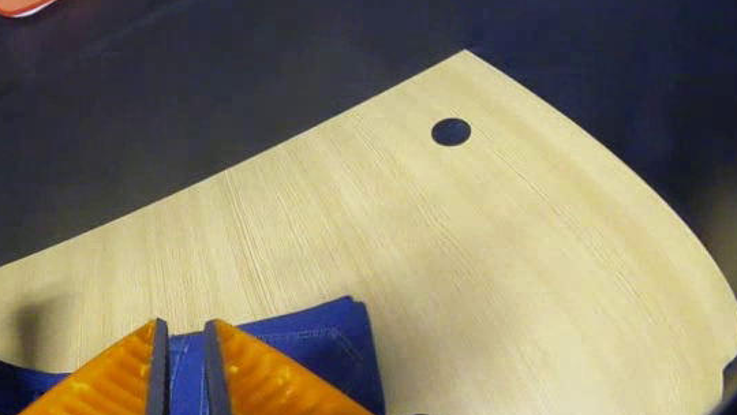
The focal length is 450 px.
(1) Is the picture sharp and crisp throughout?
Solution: No, it looks somewhat soft and lacks fine detail, especially in the dark areas.
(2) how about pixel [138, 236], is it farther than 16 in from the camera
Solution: yes
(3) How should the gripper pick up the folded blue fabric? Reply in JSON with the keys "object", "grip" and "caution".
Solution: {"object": "folded blue fabric", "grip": "pinch the folded layers together between the fingers", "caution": "lift slowly so it does not unfold"}
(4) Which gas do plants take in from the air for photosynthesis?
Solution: Carbon dioxide
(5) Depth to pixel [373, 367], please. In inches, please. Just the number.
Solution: 14.9
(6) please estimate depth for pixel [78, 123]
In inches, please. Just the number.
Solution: 16.5
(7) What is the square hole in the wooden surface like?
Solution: The hole in the wooden surface is round rather than square, and it looks dark inside.
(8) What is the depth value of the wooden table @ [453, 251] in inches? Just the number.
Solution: 19.0
